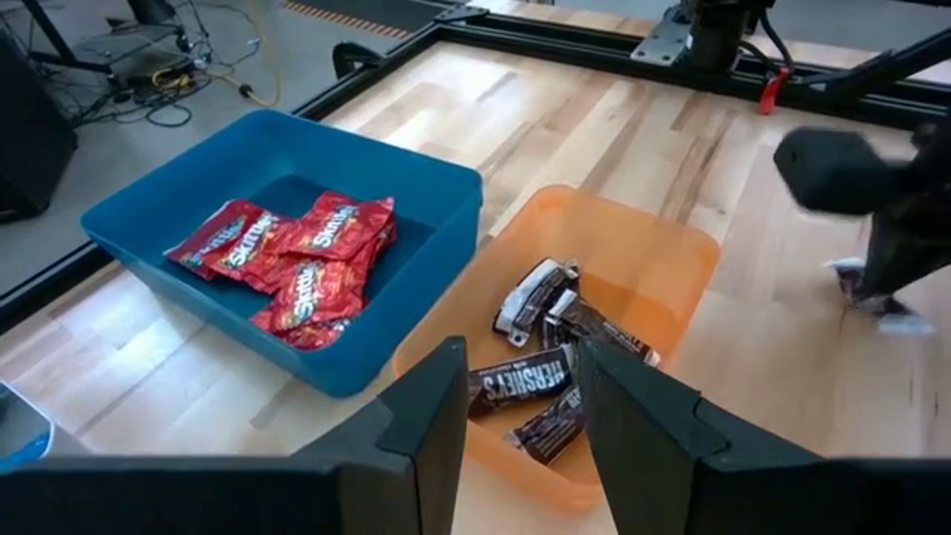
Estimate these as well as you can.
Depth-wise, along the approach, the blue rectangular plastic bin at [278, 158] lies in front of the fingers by 15.2 inches.
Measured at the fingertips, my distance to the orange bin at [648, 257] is 10.0 inches.
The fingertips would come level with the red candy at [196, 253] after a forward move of 11.0 inches.
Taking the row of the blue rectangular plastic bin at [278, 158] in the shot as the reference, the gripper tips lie below it.
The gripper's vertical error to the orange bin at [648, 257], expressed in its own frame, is 2.0 inches down.
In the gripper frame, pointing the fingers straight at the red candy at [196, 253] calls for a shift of 9.7 inches to the left and 2.6 inches down.
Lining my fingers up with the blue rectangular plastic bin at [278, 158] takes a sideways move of 8.3 inches to the left.
